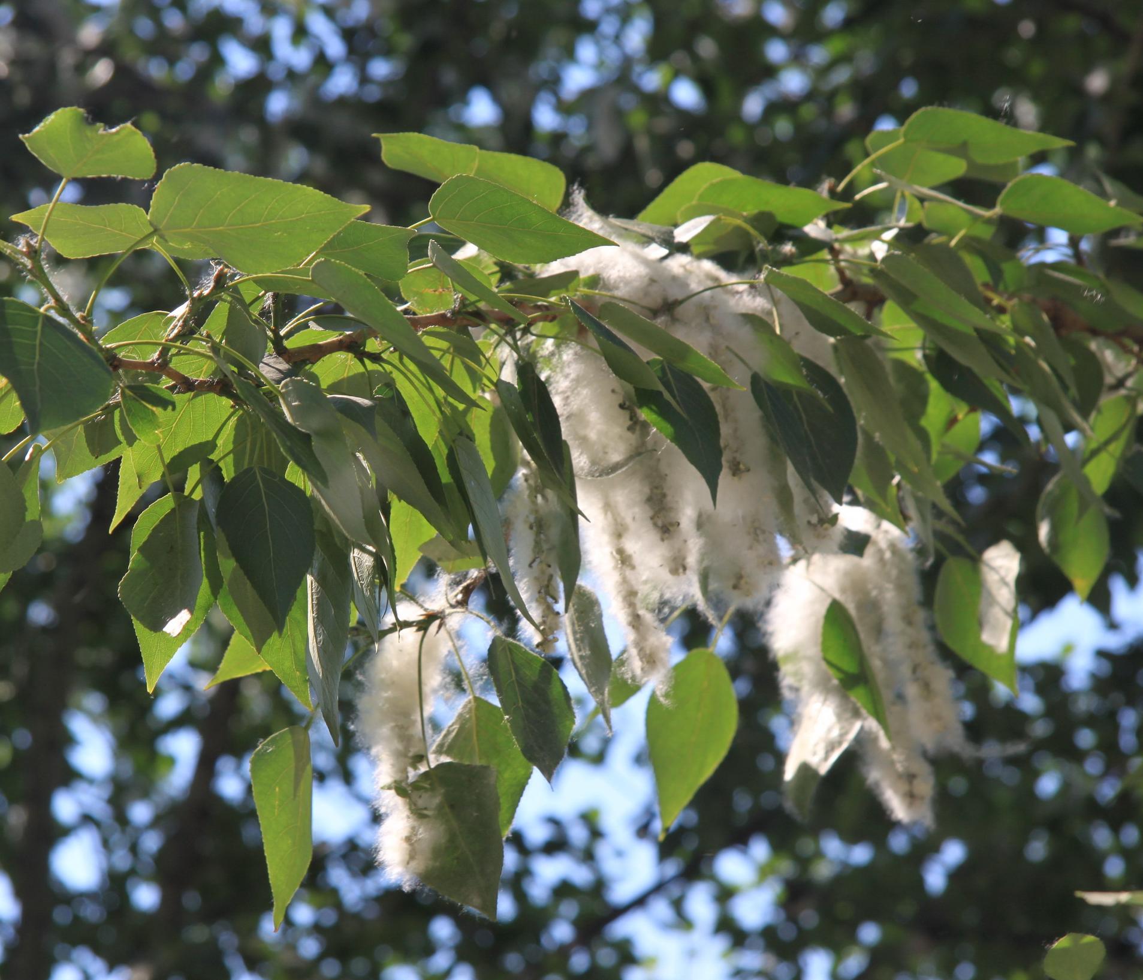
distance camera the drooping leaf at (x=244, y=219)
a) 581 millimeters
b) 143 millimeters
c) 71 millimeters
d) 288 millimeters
a

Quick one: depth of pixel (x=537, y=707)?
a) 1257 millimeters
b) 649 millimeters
b

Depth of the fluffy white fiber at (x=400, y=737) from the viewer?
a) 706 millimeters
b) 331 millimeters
a

